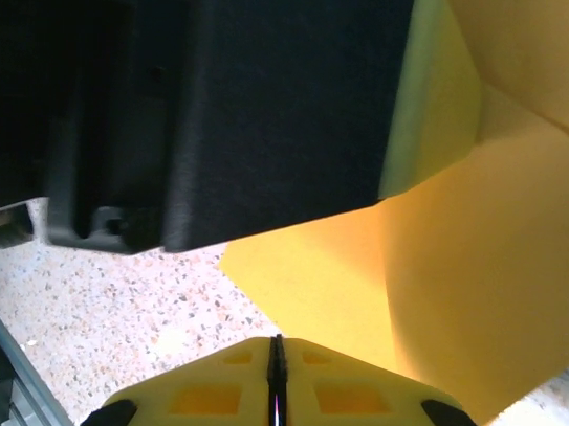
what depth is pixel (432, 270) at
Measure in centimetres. 11.3 centimetres
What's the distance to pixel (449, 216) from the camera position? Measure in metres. 0.109 metres
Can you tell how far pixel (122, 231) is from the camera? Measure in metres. 0.067 metres
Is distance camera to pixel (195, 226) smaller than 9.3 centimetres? yes
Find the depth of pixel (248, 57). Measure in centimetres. 5.9 centimetres
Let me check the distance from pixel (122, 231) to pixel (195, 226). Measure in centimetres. 1.4 centimetres
